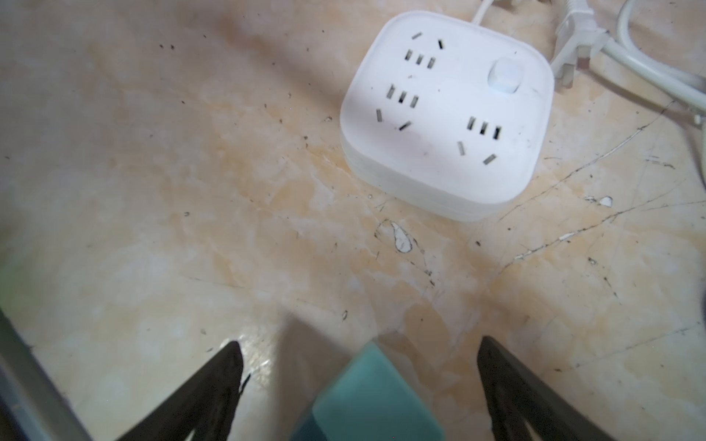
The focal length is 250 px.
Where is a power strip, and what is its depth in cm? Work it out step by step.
Position in the image: (447, 104)
Edges: (352, 81), (539, 150)
Apparent size = sqrt((539 - 352)^2 + (150 - 81)^2) = 199 px
Physical size: about 9.8 cm
Depth = focal length * physical size / apparent size = 250 * 9.8 / 199 = 12.3 cm
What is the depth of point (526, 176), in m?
0.12
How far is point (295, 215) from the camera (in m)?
0.14
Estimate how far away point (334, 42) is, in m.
0.18
